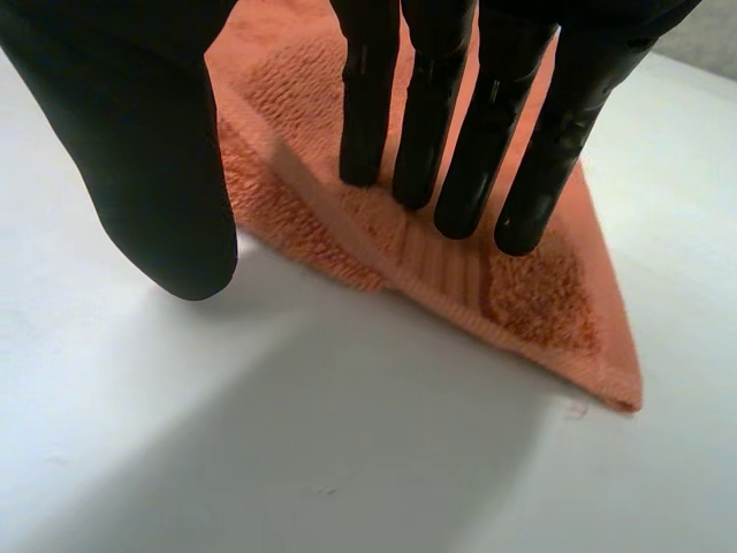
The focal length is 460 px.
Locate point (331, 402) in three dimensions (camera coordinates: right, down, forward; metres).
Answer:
(-0.014, 0.055, 0.192)

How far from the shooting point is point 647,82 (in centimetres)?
47.5

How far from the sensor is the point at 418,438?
0.621 feet

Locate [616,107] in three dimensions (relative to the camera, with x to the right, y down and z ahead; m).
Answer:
(0.237, -0.155, 0.422)

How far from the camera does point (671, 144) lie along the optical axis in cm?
38.6

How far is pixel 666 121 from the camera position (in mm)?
414

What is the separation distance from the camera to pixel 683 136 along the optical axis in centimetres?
39.8

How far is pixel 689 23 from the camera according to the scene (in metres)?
0.539

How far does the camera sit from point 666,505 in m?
0.192

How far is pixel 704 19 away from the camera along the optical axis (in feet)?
1.737

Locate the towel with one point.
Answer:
[530,289]
